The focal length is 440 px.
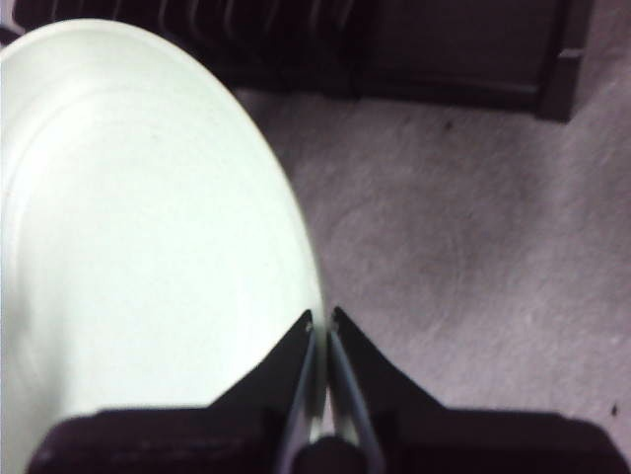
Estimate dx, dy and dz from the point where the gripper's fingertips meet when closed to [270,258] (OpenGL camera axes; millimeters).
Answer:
(-17, 18, -15)

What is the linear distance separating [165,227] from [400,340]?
0.157 meters

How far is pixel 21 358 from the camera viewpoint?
194 millimetres

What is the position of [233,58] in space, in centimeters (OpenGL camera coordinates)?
(-5.5, 10.9, -27.4)

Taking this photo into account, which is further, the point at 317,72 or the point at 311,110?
the point at 311,110

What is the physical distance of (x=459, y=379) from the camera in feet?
0.812

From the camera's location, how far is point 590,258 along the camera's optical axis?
225 mm

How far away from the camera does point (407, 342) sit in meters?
0.260

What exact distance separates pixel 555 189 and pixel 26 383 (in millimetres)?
268

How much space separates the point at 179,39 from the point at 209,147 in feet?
0.458

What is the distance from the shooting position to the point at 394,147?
27.1cm

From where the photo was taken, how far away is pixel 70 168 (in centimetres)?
17.6

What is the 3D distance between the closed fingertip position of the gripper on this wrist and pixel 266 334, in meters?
0.027

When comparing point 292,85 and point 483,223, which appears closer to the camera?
point 483,223

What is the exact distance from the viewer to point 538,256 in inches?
9.25

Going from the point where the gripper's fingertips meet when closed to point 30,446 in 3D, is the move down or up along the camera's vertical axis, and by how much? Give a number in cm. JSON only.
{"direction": "down", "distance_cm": 6.2}

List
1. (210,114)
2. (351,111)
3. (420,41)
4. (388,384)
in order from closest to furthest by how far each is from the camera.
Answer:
1. (388,384)
2. (210,114)
3. (420,41)
4. (351,111)

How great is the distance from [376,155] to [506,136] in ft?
0.244

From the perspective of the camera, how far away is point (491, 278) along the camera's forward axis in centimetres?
24.4

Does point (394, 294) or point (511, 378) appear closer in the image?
point (511, 378)

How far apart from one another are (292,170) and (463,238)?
0.120 metres

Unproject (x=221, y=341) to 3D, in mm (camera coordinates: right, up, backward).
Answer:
(-37, -38, -159)

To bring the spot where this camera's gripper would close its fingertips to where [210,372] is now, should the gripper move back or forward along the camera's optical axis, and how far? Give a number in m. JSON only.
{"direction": "forward", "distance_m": 0.028}

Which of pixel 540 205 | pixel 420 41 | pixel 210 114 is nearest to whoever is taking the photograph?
pixel 210 114

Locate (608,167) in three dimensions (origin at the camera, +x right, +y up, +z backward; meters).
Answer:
(0.143, 0.034, -0.224)

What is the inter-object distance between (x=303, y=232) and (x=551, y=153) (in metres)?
0.163

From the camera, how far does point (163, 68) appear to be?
15.0 centimetres
